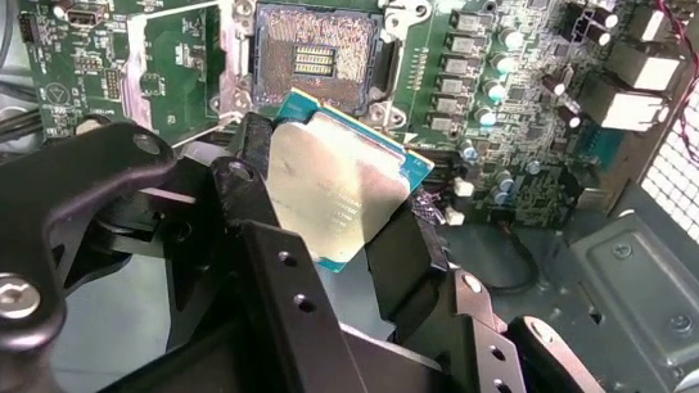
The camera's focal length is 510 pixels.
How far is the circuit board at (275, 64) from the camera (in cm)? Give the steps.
Actual span: about 30.4 cm
Edges: (31, 64), (676, 64)
Span in the image = 676 - 31 = 645 px
Depth = focal length * actual span / span in the image = 510 * 30.4 / 645 = 24.0 cm
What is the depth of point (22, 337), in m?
0.060
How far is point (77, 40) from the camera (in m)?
0.249
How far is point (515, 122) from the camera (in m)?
0.269
